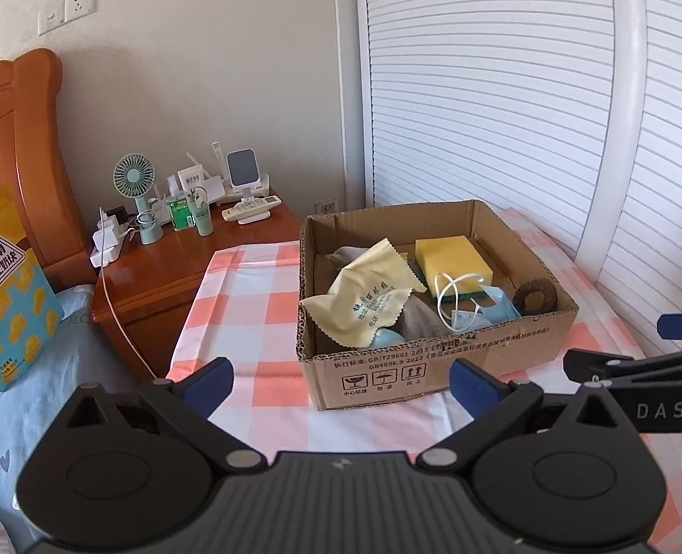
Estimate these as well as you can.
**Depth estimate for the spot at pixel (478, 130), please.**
around 58.6 cm

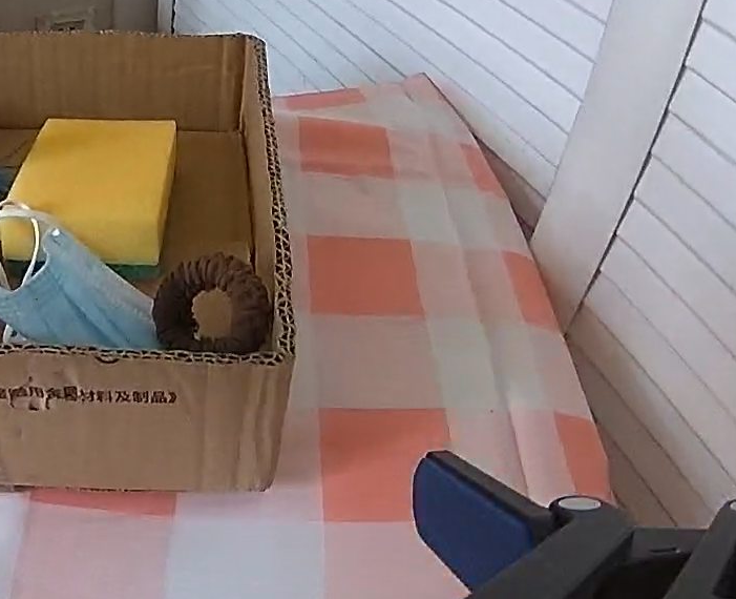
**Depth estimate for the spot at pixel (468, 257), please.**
around 41.8 cm

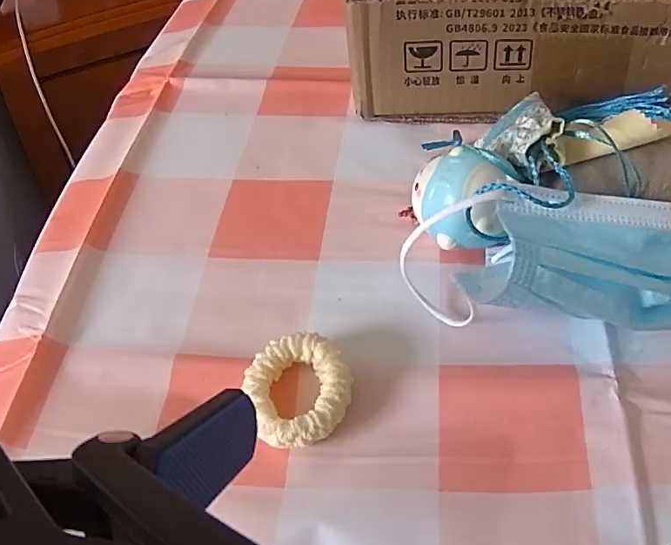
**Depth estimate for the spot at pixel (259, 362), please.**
around 24.9 cm

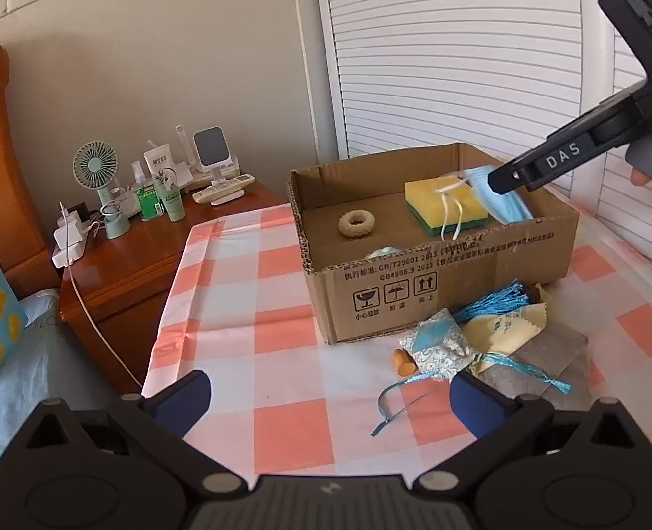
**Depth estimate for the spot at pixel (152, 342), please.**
around 62.1 cm

